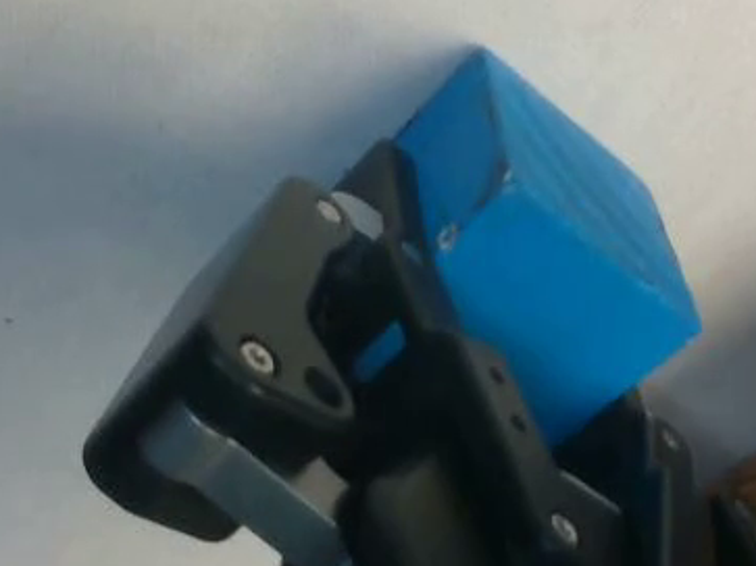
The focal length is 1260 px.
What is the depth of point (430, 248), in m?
0.214
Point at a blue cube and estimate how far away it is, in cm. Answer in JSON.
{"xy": [557, 261], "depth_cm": 21.5}
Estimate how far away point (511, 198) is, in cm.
20.7
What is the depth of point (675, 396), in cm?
30.2
